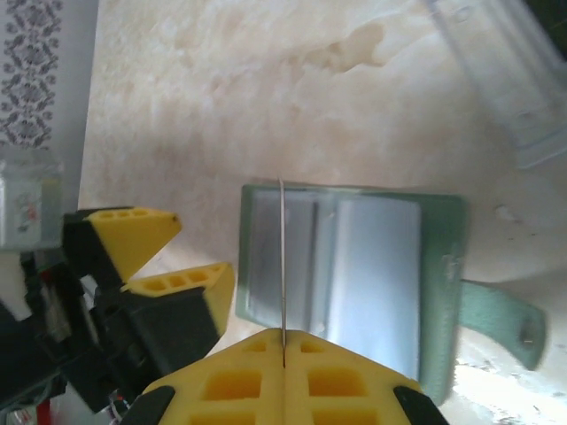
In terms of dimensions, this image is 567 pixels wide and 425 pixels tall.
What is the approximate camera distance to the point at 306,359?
0.073m

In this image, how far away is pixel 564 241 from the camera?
14.0cm

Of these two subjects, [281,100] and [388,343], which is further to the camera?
[281,100]

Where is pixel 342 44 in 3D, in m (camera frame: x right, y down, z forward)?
(0.037, -0.109, 0.219)

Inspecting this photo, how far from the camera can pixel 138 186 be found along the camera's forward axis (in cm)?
42.4

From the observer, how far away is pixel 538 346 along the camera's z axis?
0.145m

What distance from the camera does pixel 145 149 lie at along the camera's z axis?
0.413 meters

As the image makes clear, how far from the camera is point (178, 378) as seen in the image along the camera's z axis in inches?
2.64

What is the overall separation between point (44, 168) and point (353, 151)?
161 millimetres

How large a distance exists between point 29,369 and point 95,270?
8.5cm

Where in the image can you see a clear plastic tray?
(506,88)

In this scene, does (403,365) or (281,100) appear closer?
(403,365)

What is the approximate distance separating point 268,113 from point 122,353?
0.187 m

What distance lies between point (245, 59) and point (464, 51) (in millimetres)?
175

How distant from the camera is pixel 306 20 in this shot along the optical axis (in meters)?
0.241

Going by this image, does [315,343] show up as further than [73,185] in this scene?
No

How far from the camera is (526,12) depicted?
5.95 inches

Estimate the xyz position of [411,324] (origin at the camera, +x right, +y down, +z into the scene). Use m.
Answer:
(0.066, 0.056, 0.180)
